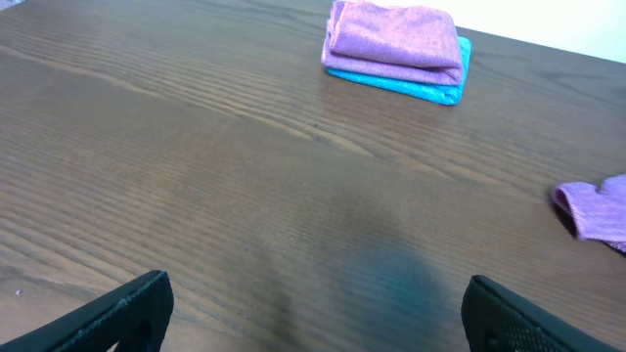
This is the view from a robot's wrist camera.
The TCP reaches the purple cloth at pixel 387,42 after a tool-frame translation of 76 millimeters right, 53 millimeters up and 289 millimeters forward.
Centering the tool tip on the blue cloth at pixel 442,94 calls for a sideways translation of 142 millimeters right.
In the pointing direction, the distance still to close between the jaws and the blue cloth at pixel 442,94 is 287 millimeters.
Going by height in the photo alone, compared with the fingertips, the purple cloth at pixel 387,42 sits higher.
